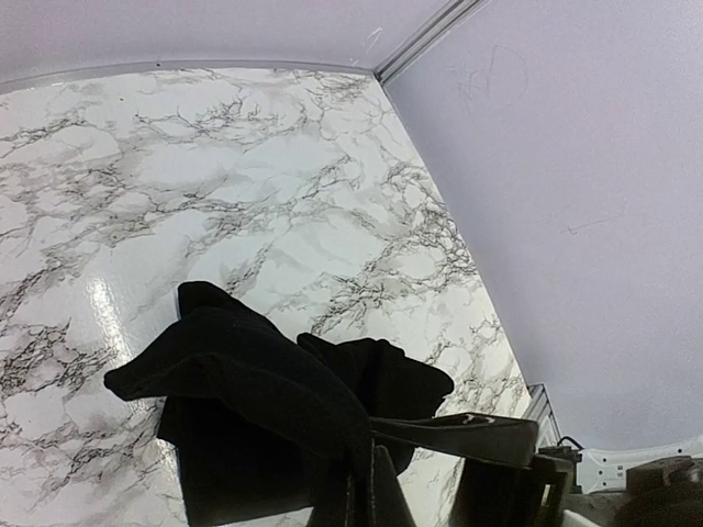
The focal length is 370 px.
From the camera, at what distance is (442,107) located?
0.660 meters

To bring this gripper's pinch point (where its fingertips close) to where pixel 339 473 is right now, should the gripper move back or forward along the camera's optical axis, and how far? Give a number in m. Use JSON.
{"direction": "back", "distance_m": 0.017}

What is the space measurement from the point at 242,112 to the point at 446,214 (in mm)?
383

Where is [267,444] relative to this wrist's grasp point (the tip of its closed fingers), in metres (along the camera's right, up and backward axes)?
(-0.087, -0.111, -0.225)

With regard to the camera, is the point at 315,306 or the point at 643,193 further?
the point at 643,193

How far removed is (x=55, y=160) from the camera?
0.279 m

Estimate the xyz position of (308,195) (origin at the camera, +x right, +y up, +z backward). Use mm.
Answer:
(-64, 96, -465)

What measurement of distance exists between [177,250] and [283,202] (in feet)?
0.484

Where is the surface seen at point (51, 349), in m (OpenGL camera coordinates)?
(-0.265, -0.068, -0.239)

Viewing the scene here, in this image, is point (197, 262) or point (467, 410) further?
point (467, 410)

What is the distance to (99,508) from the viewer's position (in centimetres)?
21.7

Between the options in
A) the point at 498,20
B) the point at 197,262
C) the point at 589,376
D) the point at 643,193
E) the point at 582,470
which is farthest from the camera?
the point at 589,376

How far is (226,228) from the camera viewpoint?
38.2cm

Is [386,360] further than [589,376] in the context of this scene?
No

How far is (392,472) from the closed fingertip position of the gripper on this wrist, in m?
0.019

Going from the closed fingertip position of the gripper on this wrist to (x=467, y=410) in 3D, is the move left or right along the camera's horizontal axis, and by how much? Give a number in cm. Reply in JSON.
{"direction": "right", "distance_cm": 16.3}

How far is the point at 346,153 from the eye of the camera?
0.537 m

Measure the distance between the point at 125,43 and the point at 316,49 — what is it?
318 mm

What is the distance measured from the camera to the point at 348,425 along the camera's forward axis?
0.100 meters

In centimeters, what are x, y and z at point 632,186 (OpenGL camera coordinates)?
(42.9, 13.3, -46.1)

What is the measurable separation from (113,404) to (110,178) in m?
0.223

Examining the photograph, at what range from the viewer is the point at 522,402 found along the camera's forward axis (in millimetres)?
613

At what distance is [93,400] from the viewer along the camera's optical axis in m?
0.250

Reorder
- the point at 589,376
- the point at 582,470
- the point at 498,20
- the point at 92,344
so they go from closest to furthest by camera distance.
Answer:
the point at 92,344 < the point at 582,470 < the point at 498,20 < the point at 589,376

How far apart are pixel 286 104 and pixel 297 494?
49.7 cm

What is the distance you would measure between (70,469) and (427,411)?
0.386 metres

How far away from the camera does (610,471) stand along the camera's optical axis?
36.2cm
